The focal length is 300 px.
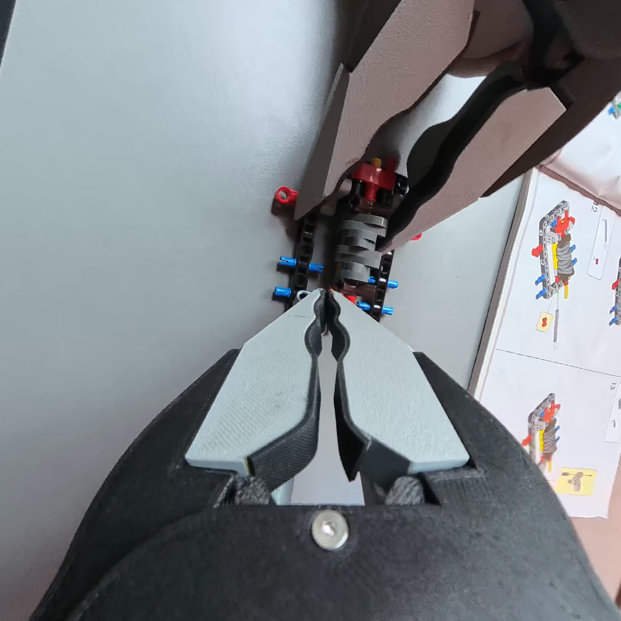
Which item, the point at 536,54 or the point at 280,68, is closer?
the point at 536,54

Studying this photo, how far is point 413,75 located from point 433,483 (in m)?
0.126

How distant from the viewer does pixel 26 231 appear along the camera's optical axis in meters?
0.135

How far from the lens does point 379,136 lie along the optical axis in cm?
17.4

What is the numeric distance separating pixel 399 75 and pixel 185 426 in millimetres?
129

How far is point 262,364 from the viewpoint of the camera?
9.2 cm

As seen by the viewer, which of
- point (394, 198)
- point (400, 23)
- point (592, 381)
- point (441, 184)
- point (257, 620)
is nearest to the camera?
point (257, 620)

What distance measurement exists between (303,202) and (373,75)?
0.056 metres

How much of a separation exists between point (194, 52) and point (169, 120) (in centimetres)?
3.3

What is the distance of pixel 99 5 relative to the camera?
136mm

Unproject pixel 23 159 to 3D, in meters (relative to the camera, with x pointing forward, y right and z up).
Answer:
(0.133, -0.116, 0.061)

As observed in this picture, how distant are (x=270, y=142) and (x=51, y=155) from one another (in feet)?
0.307

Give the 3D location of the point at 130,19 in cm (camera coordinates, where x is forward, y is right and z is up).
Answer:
(13.9, -7.6, 12.4)

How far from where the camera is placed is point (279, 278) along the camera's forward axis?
6.53 inches

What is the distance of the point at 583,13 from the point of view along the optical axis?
0.298 ft

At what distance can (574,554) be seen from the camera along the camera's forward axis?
0.151 feet

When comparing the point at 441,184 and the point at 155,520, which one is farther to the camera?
the point at 441,184

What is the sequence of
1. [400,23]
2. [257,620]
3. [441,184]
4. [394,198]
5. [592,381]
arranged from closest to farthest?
1. [257,620]
2. [400,23]
3. [441,184]
4. [394,198]
5. [592,381]

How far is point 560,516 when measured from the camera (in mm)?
51

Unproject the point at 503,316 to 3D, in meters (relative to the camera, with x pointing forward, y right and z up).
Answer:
(0.206, 0.139, -0.005)

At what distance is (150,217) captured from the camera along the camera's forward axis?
5.80 inches

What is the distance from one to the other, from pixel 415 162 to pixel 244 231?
10.1 centimetres
